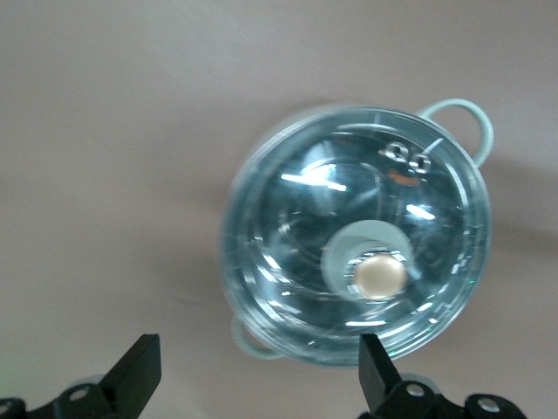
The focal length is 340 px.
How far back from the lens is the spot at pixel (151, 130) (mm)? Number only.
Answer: 391
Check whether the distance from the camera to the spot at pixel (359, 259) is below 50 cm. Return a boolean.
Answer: true
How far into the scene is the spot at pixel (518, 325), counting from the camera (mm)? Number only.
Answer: 483
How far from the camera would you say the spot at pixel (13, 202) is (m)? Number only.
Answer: 0.408
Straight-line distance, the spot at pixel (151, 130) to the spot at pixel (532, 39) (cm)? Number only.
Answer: 44.5
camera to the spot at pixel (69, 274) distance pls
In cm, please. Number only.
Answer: 43.8
